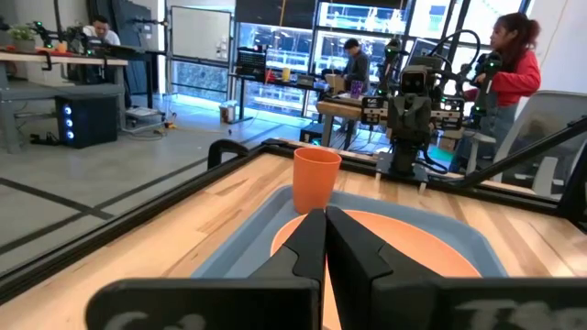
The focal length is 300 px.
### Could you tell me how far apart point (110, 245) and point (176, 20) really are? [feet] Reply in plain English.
~17.0 ft

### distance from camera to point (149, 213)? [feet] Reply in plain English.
That's 1.4 ft.

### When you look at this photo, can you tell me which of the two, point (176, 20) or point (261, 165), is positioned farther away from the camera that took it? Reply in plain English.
I think point (176, 20).

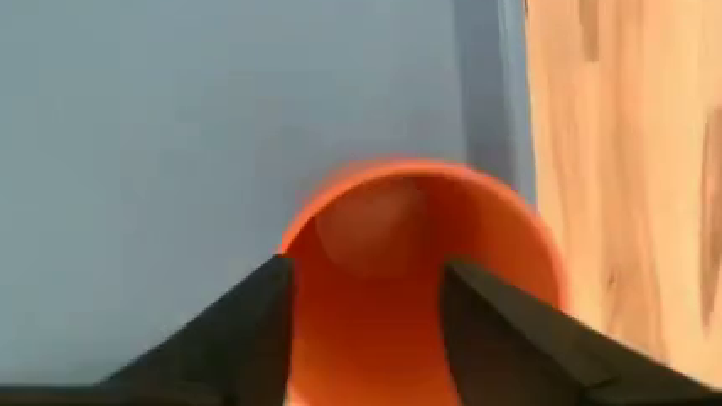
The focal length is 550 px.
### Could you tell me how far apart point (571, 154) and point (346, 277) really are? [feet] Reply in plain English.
~0.4 ft

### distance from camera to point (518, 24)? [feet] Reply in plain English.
That's 0.8 ft.

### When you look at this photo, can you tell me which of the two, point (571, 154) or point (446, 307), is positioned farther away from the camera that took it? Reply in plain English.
I think point (571, 154).

